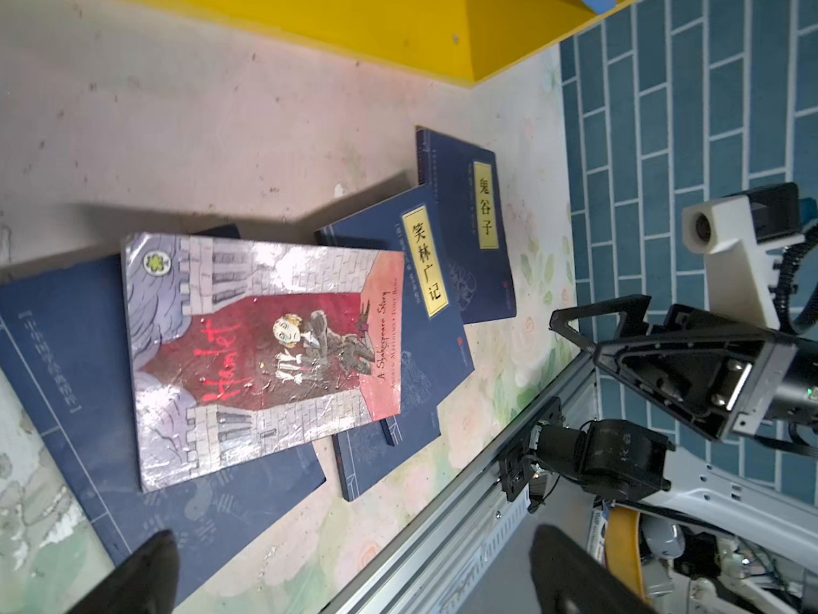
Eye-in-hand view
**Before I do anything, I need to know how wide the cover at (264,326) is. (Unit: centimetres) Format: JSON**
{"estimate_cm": 12.7}

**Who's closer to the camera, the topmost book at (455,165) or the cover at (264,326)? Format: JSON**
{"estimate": "cover"}

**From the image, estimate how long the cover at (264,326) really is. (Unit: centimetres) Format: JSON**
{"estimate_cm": 19.4}

